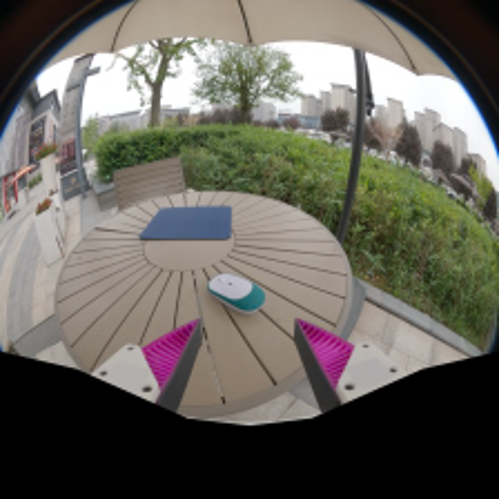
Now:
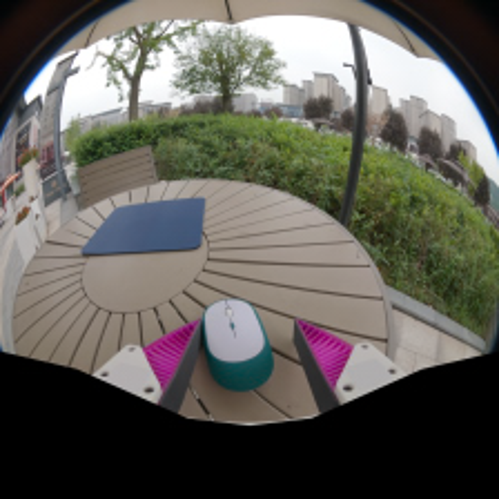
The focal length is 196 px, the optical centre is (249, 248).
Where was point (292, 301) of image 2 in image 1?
[285, 270]
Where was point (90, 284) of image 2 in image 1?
[151, 256]
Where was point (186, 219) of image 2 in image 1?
[219, 220]
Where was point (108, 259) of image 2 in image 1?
[163, 242]
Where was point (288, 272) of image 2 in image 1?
[284, 255]
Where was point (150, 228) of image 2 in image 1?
[193, 225]
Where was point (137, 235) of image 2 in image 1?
[184, 228]
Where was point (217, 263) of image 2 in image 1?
[241, 248]
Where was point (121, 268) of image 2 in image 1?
[176, 248]
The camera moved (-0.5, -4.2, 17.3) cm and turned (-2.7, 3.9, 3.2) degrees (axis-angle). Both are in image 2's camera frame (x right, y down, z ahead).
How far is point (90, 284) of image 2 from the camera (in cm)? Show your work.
Same point in image 1: (151, 256)
Lens distortion: too large to triangulate
Estimated depth ≈ 22.2 cm
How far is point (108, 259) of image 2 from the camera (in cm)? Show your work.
Same point in image 1: (163, 242)
Lens distortion: too large to triangulate
Estimated depth ≈ 27.1 cm
